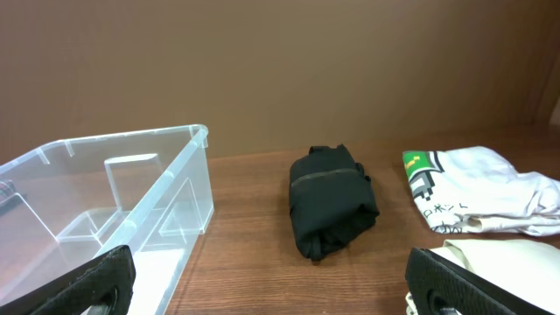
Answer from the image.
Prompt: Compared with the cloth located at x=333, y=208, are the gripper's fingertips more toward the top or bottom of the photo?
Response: Bottom.

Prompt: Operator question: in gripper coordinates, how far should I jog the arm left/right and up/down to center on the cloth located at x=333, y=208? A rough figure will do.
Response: Right 6 cm / down 12 cm.

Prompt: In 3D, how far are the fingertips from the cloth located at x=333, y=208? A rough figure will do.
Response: 24 cm.

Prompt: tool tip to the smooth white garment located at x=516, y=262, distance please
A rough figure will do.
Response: 24 cm.

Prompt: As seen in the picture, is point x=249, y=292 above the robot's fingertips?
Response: No.

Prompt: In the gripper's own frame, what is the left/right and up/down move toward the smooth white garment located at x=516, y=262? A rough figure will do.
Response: Right 19 cm / down 10 cm.

